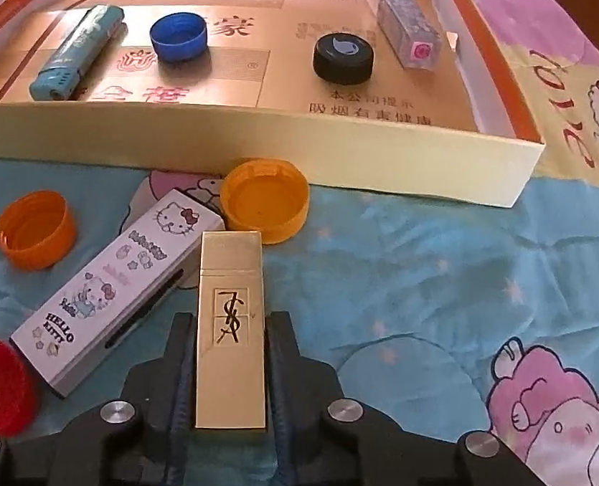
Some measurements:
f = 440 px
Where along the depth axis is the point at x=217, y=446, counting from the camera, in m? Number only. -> 0.108
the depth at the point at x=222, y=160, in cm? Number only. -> 15.9
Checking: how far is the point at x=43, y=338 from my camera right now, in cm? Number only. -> 11.2
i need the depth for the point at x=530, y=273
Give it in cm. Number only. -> 14.5
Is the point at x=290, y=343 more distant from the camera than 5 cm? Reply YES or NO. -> YES.
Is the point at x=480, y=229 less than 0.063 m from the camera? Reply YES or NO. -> NO.
